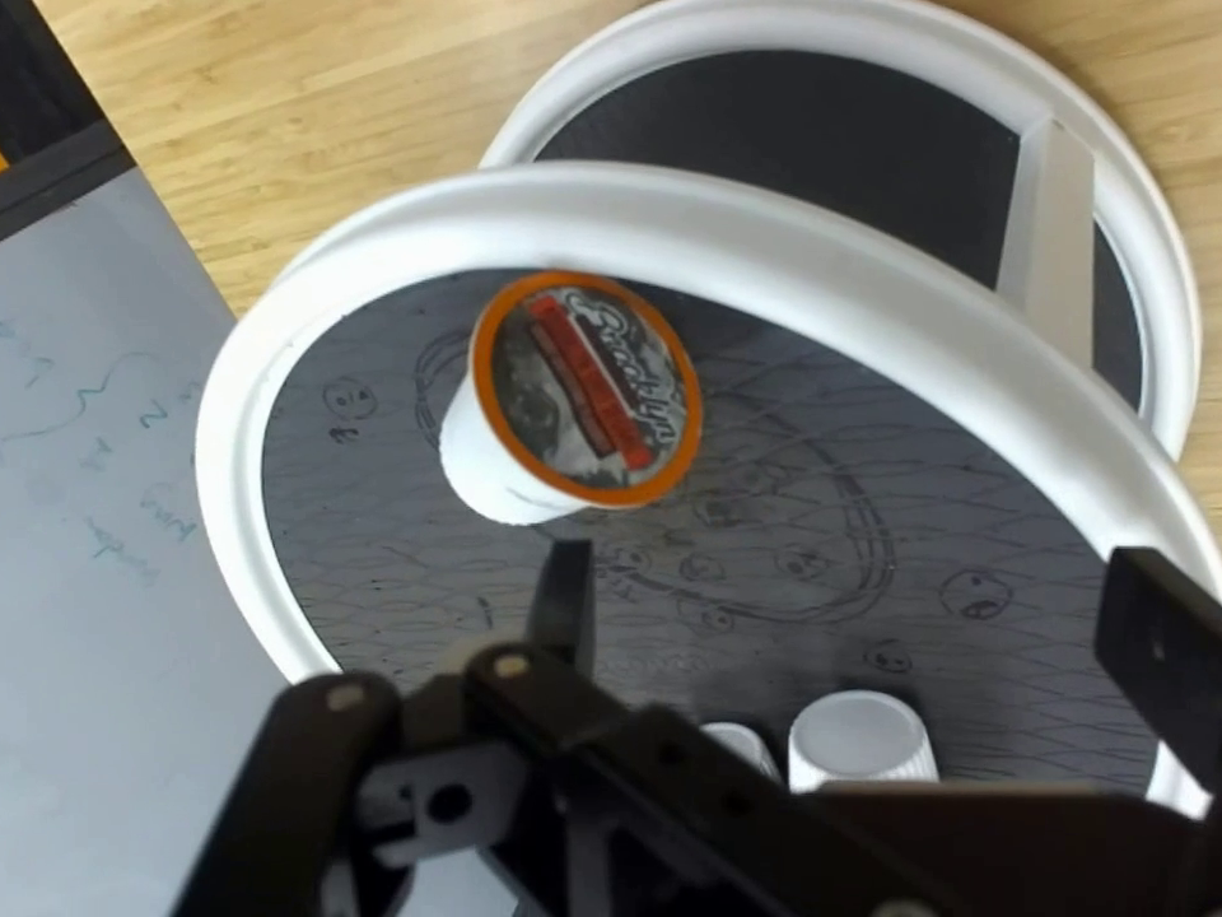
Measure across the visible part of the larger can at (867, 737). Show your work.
Actual size ≈ 3.6 cm
Endpoints: (787, 744), (926, 733)
Size in the image = √((926 − 787)² + (744 − 733)²) = 139 px
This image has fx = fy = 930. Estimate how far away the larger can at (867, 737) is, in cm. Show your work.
Depth = focal length × actual size ÷ size in the image = 930 × 3.6 ÷ 139 = 24.1 cm
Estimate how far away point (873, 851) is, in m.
0.077
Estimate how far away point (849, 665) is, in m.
0.256
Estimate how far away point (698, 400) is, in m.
0.208
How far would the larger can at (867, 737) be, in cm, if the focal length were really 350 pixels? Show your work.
Depth = focal length × actual size ÷ size in the image = 350 × 3.6 ÷ 139 = 9.1 cm
